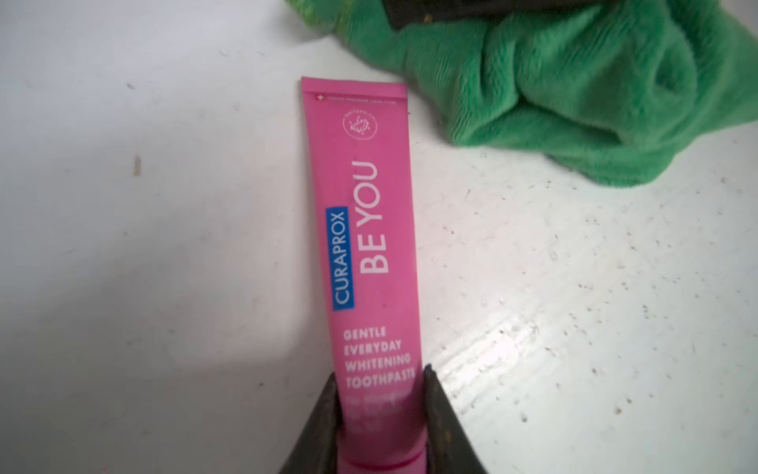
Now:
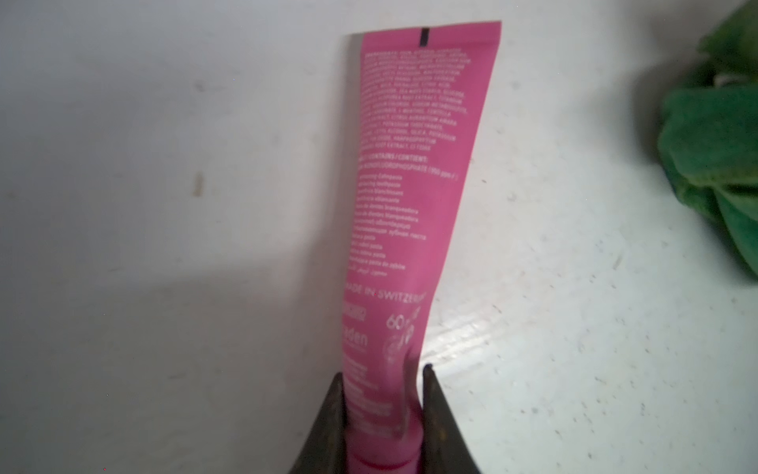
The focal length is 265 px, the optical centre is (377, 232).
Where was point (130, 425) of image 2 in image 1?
[92, 394]
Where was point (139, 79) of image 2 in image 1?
[77, 89]
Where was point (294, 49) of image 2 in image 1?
[205, 35]
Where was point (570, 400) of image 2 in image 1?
[555, 309]
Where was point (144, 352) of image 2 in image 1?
[99, 322]
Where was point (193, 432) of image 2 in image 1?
[153, 394]
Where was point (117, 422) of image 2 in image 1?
[80, 393]
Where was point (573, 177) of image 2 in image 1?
hidden
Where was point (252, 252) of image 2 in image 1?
[189, 214]
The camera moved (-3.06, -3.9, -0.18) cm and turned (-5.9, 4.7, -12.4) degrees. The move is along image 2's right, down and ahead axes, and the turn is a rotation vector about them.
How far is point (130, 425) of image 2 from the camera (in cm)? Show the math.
In image 1: (92, 394)
Lens distortion: small, but non-square pixels can throw off triangulation
Depth by eye ≈ 8.6 cm
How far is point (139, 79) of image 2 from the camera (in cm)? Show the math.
In image 1: (77, 89)
Lens distortion: small, but non-square pixels can throw off triangulation
Depth by eye ≈ 8.8 cm
